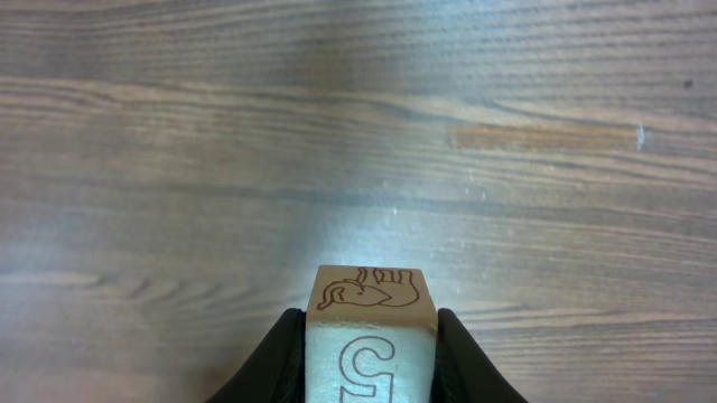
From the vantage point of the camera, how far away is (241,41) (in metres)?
0.226

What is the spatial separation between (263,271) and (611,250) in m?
0.274

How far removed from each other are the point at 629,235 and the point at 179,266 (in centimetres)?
35.4

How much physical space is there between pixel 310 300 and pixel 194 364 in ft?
1.062

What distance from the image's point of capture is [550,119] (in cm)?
23.8

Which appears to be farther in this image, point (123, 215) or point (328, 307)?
point (123, 215)

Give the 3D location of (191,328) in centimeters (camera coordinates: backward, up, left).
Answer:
(-32.8, -11.5, 15.3)

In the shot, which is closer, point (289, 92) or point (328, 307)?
point (328, 307)

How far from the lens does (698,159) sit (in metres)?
0.245

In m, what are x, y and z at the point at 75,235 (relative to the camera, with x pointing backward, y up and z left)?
(-0.291, -0.027, 0.229)

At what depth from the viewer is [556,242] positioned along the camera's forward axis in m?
0.277

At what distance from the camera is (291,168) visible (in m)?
0.260

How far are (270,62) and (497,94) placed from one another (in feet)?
0.481

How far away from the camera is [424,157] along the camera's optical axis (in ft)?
0.829

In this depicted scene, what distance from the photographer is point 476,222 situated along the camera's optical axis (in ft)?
0.893

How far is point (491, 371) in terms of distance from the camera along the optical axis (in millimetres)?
64

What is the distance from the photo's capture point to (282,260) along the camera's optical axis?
0.962 feet

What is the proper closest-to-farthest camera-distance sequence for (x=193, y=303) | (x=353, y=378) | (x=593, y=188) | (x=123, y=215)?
(x=353, y=378) < (x=593, y=188) < (x=123, y=215) < (x=193, y=303)

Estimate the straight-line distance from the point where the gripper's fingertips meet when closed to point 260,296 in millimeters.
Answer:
235

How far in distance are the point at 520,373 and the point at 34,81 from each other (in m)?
0.448

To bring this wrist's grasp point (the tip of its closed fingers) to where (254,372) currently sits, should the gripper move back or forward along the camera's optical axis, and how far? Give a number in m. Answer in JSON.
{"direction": "back", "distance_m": 0.032}

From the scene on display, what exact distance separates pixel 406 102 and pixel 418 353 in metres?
0.184

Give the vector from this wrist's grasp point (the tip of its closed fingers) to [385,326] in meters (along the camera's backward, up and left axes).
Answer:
(0.012, 0.005, -0.007)

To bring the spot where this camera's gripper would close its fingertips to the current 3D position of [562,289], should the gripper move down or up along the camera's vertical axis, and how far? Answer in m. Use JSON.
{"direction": "down", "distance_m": 0.037}

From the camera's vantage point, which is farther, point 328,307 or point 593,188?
point 593,188

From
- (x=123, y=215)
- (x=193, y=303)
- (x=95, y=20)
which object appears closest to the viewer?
(x=95, y=20)

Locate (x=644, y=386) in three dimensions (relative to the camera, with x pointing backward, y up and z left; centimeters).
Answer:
(-33.6, -17.2, -26.6)
